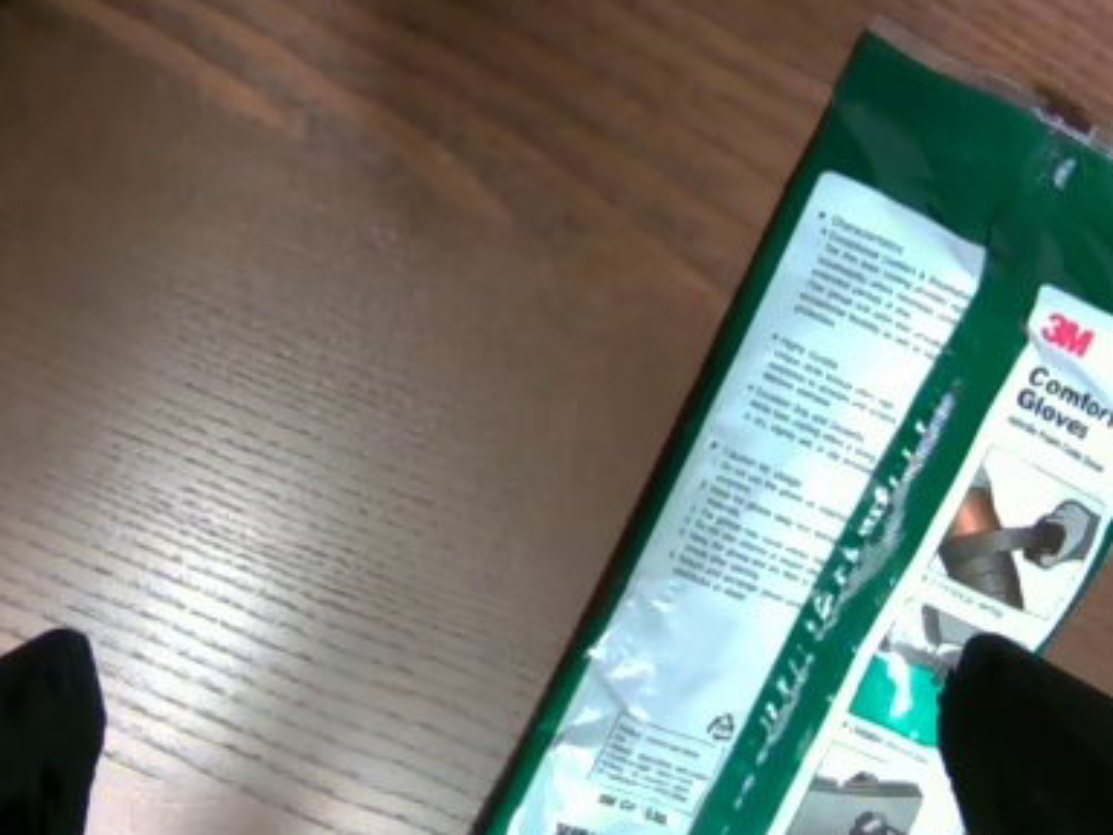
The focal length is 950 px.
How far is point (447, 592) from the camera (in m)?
0.264
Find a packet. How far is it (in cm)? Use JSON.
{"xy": [992, 279], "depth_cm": 25.5}
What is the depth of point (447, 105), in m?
0.246
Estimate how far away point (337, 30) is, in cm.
24.1
